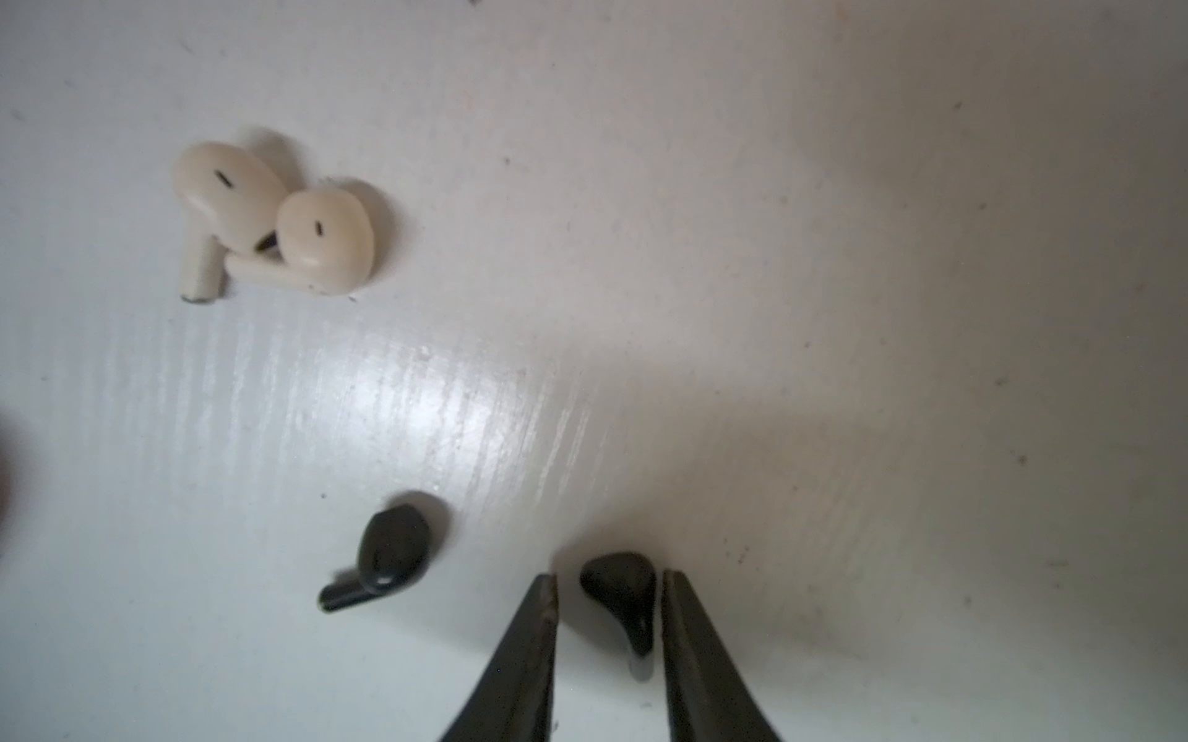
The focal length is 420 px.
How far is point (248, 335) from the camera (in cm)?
8.7
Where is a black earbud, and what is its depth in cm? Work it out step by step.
Location: (621, 591)
Opposite edges: (611, 613), (656, 577)
Span in pixels = √((656 − 611)² + (613 − 577)²) = 58 px
True span ≈ 1.3 cm
Distance = focal length × true span / span in pixels = 420 × 1.3 / 58 = 9.4 cm
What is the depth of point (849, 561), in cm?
9.6
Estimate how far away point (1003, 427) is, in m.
0.09
